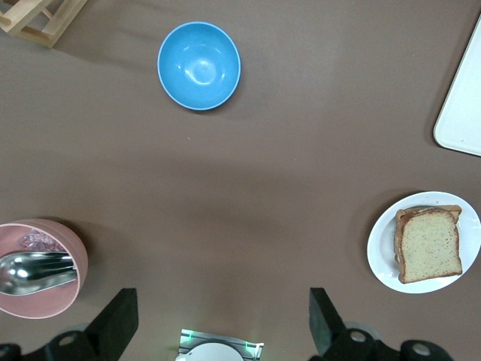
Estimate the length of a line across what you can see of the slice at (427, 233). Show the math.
Real size ≈ 14.4 cm
Edges: (427, 206), (428, 279)
Size in pixels = √((428 − 427)² + (279 − 206)²) = 73 px
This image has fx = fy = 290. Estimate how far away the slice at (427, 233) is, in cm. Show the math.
Distance from the camera = focal length × real size / size in pixels = 290 × 14.4 / 73 = 57.2 cm
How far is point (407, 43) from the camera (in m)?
0.507
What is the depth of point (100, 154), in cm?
56.5
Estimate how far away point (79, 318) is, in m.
0.669
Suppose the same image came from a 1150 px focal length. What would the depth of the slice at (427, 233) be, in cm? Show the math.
Distance from the camera = focal length × real size / size in pixels = 1150 × 14.4 / 73 = 226.8 cm
